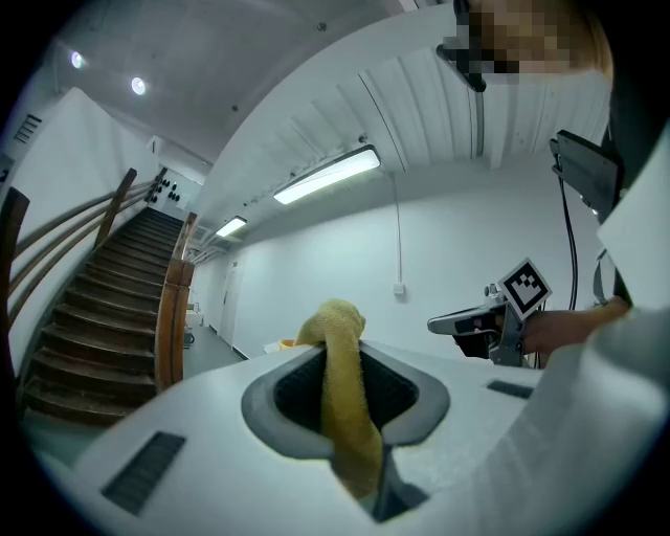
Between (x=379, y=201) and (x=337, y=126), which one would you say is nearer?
(x=337, y=126)

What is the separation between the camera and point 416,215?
1334 mm

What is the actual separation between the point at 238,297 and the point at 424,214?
132.32 inches

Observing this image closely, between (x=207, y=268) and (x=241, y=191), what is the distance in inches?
163.68

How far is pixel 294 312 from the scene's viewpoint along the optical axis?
72.76 inches

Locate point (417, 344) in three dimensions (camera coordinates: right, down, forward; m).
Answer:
(0.609, 0.608, 1.063)

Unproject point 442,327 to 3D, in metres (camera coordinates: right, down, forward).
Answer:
(0.170, 0.100, 0.221)

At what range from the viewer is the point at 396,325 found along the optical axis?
1.194 metres

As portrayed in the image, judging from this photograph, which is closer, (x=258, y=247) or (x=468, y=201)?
(x=468, y=201)

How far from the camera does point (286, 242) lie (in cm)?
233.1

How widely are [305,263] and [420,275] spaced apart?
1336 millimetres

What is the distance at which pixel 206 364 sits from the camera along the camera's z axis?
1.717 meters

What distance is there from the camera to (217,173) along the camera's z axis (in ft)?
4.498

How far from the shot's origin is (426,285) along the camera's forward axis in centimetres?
114.9

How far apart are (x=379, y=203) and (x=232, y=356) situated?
332.9cm

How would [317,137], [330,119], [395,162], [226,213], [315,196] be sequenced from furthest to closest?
[226,213], [315,196], [395,162], [317,137], [330,119]

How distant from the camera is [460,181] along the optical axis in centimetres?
115.8

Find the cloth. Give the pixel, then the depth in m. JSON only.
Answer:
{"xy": [340, 387], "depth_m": 0.081}
